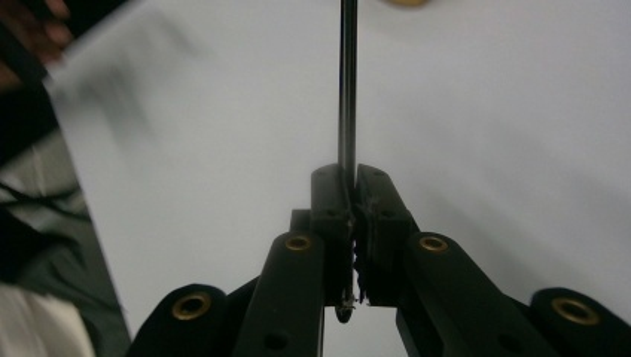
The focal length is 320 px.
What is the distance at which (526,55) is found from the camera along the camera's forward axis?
22.3cm

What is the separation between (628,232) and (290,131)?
8.29 inches

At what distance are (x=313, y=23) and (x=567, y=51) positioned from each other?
20.8 centimetres

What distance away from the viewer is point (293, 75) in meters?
0.288

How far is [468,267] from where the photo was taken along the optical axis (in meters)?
0.064

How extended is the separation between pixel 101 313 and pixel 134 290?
80 mm

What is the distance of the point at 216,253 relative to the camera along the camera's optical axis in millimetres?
229

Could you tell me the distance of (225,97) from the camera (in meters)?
0.304

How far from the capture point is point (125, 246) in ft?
0.853

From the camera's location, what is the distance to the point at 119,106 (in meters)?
0.355

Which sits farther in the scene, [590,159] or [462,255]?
[590,159]

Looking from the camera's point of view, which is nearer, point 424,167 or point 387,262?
point 387,262

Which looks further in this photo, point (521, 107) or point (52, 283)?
point (52, 283)

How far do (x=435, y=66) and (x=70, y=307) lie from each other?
1.257ft

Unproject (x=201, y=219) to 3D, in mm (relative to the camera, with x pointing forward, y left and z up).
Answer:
(248, 87, -32)

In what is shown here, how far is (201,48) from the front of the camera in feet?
1.167

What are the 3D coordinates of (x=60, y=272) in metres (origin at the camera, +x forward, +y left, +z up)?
(0.322, 0.255, -0.095)

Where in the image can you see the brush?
(347, 89)
